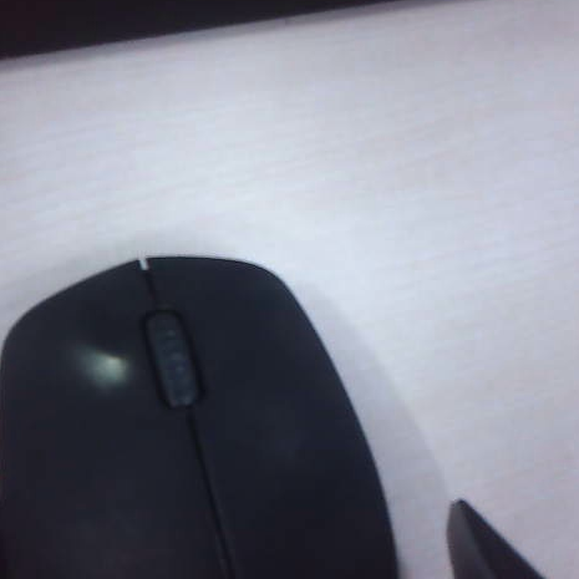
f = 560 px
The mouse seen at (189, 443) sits 1.4 centimetres from the gripper's fingertips.
